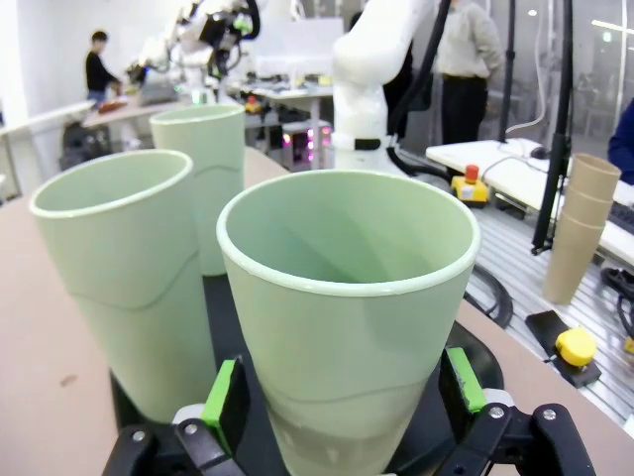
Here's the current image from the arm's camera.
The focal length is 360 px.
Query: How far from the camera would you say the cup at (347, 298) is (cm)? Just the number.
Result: 8.3
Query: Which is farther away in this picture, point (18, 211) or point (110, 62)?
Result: point (110, 62)
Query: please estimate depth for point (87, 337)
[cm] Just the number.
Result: 27.1
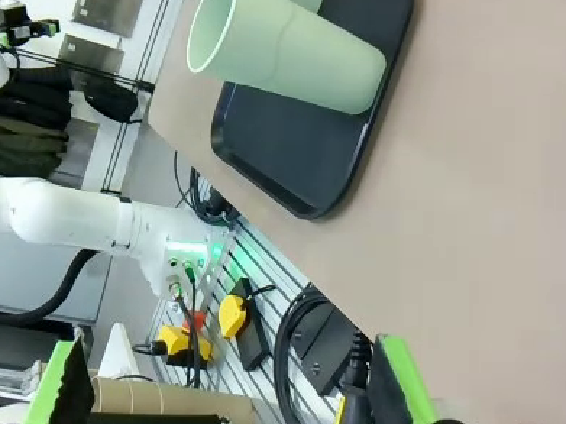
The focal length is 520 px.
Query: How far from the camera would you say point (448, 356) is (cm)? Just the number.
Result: 33.8
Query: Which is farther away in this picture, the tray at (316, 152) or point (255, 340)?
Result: point (255, 340)
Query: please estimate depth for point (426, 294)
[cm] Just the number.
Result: 37.0
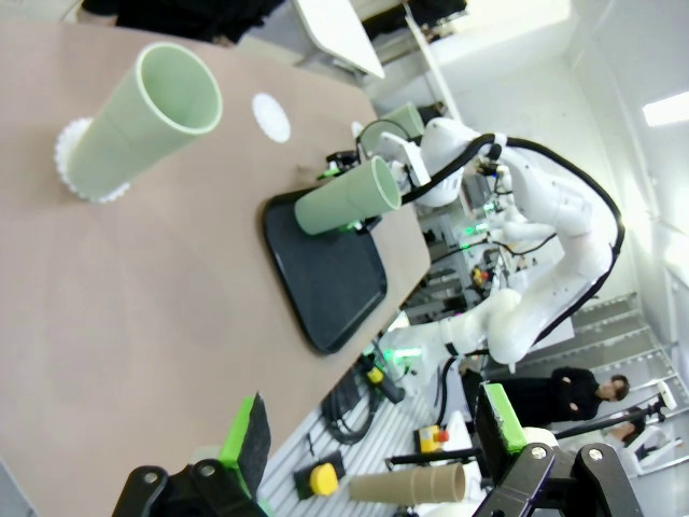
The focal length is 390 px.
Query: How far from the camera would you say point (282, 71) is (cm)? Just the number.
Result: 74.6
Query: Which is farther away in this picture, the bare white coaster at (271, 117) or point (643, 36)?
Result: point (643, 36)
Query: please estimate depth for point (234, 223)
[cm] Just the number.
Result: 51.5
